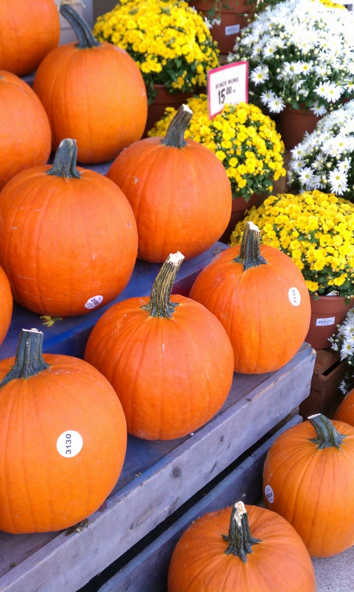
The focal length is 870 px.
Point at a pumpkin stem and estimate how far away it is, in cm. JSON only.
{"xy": [165, 288], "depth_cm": 152.3}
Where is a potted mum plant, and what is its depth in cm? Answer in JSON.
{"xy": [236, 148], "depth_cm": 212.1}
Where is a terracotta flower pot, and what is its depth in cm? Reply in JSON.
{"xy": [162, 104], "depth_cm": 228.2}
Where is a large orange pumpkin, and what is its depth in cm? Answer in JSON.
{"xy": [162, 359], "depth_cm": 152.9}
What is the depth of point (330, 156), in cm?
220.7
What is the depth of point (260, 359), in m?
1.71
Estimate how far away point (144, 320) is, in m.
1.55
